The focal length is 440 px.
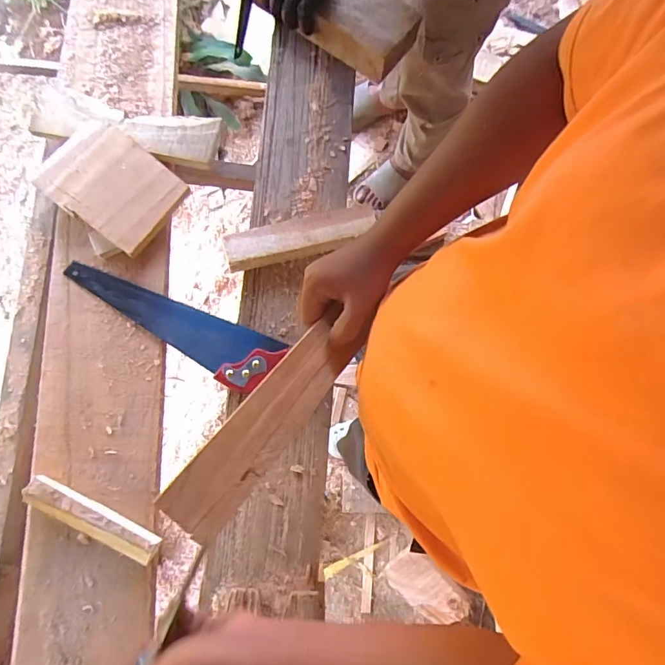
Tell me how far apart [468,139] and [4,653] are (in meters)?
0.870

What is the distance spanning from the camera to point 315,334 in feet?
1.477

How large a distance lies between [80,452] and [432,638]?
529 millimetres

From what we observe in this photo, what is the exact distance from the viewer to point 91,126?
0.729m

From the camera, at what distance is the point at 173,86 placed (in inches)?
31.43

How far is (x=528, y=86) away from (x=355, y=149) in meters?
1.273

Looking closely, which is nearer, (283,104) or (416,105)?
(283,104)

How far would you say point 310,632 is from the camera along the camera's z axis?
0.352m

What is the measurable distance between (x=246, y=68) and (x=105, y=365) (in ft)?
4.773

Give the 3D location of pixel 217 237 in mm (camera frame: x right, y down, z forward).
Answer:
(-439, -358, 1697)

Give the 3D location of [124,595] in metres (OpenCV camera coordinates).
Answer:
(-0.279, 0.352, 0.579)

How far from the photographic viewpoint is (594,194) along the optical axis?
20.3 centimetres

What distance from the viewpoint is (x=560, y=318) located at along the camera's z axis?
0.671 ft

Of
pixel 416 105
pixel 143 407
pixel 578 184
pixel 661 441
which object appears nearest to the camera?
pixel 661 441

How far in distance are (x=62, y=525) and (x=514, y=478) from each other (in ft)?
2.027

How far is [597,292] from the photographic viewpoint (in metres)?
0.188

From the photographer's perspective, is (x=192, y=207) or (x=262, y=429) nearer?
(x=262, y=429)

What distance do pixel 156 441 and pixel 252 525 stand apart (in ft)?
0.596

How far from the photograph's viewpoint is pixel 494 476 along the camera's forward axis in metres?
0.229

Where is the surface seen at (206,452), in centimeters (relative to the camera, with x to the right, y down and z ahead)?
(-11.3, 10.8, 39.2)

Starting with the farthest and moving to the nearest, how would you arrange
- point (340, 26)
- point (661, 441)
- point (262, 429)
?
point (340, 26), point (262, 429), point (661, 441)

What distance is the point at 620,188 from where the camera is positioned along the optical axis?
7.47 inches

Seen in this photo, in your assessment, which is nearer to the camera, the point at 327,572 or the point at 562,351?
the point at 562,351
